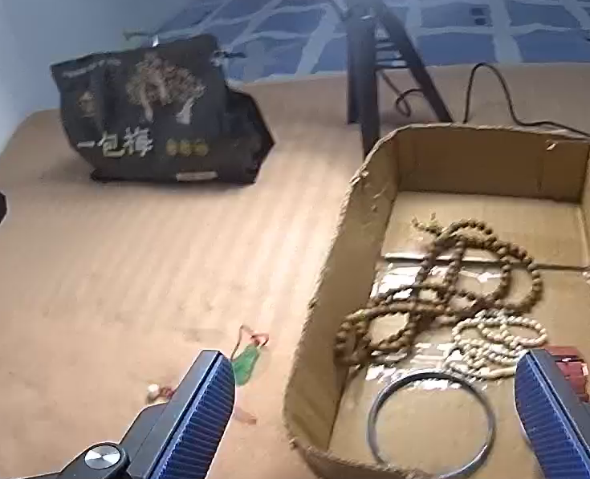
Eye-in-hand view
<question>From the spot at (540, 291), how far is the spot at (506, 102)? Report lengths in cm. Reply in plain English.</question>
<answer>Around 26.5 cm.</answer>
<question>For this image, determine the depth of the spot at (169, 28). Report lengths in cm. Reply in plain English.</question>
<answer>Maybe 102.3 cm.</answer>
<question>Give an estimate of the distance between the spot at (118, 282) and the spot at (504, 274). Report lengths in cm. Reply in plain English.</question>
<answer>Close to 31.7 cm.</answer>
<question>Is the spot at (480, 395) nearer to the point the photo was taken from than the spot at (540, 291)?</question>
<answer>yes</answer>
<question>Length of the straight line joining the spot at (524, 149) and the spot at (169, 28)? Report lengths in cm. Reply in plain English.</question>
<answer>approx 91.8 cm</answer>
